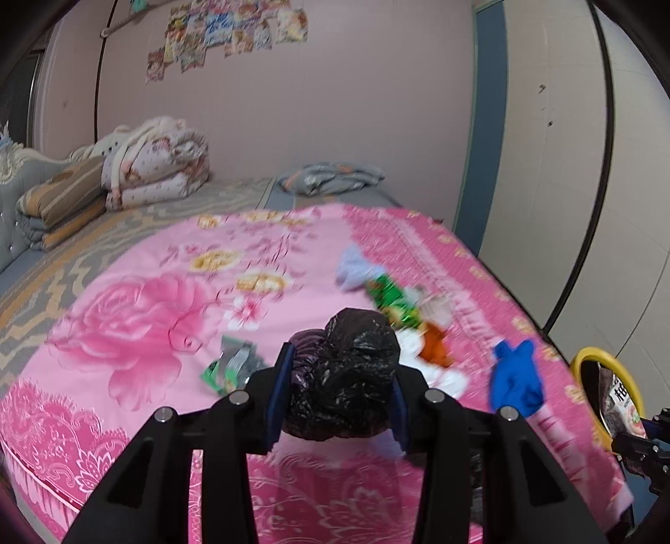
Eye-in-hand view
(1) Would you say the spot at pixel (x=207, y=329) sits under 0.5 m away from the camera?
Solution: yep
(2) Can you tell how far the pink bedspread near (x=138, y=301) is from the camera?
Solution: Looks like 0.336 m.
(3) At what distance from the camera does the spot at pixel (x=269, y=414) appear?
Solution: Around 0.075 m.
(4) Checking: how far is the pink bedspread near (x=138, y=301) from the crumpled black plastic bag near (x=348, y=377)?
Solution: They're about 0.409 m apart.
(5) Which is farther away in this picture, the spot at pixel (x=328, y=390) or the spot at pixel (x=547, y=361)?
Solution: Looks like the spot at pixel (x=547, y=361).
